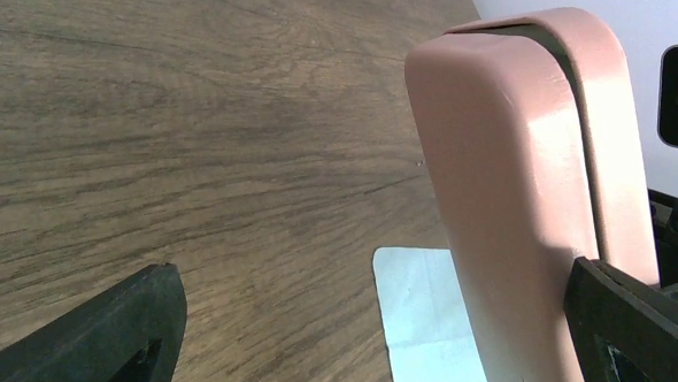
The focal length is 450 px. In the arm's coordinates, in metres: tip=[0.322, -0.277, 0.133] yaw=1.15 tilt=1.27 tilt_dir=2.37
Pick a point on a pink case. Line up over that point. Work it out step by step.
Pink case: pixel (503, 127)
Where the gripper would land: (121, 369)
Error right in the picture ≈ -0.001 m
Error up in the picture ≈ 0.024 m
Picture right, in the arm's axes = (cos(yaw), sin(yaw)) = (cos(1.15), sin(1.15)) = (0.408, 0.913)
Picture up, in the arm's axes = (-sin(yaw), cos(yaw)) = (-0.913, 0.408)
Move = error right × picture right + error up × picture up = -0.001 × (0.408, 0.913) + 0.024 × (-0.913, 0.408) = (-0.022, 0.009) m
Goal = tip + move = (0.322, -0.277) + (-0.022, 0.009) = (0.300, -0.268) m
Length of the move = √((-0.022)² + 0.009²) = 0.024 m
Lined up already (within 0.02 m)? 0.024 ≥ 0.02, so no
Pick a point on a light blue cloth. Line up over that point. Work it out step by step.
Light blue cloth: pixel (432, 351)
Where the gripper would land: (121, 369)
Error right in the picture ≈ 0.186 m
Error up in the picture ≈ 0.035 m
Picture right, in the arm's axes = (cos(yaw), sin(yaw)) = (cos(1.15), sin(1.15)) = (0.408, 0.913)
Picture up, in the arm's axes = (-sin(yaw), cos(yaw)) = (-0.913, 0.408)
Move = error right × picture right + error up × picture up = 0.186 × (0.408, 0.913) + 0.035 × (-0.913, 0.408) = (0.044, 0.184) m
Goal = tip + move = (0.322, -0.277) + (0.044, 0.184) = (0.366, -0.093) m
Length of the move = √(0.044² + 0.184²) = 0.189 m
Lined up already (within 0.02 m)? 0.189 ≥ 0.02, so no
